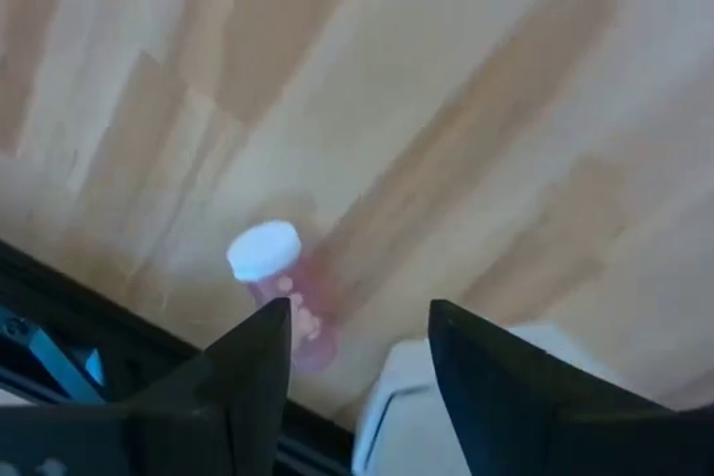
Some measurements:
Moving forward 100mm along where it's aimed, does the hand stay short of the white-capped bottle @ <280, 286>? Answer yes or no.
No.
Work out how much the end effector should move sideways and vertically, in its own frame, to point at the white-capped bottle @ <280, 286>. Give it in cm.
2.9cm left, then 2.9cm down.
